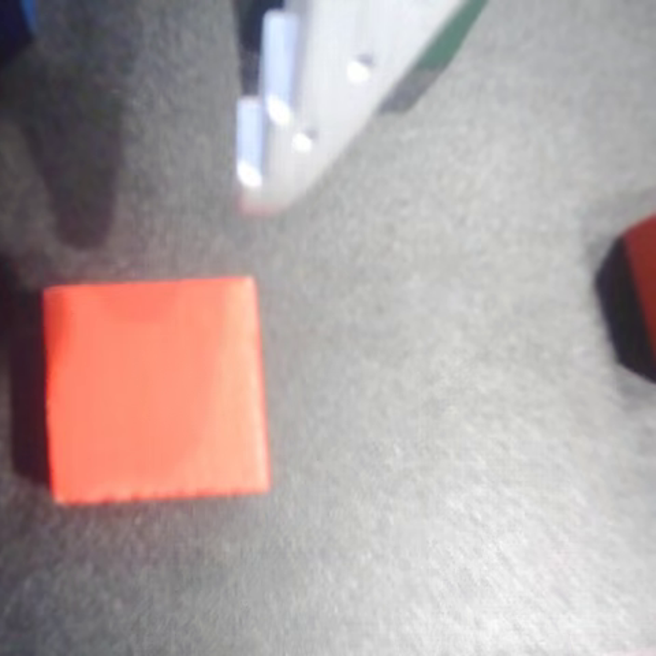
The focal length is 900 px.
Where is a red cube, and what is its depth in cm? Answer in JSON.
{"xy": [155, 391], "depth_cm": 13.0}
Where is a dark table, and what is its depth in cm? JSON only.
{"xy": [438, 547], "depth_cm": 15.8}
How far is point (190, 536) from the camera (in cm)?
15.6
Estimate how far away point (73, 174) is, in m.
0.166
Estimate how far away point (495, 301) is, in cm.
16.6
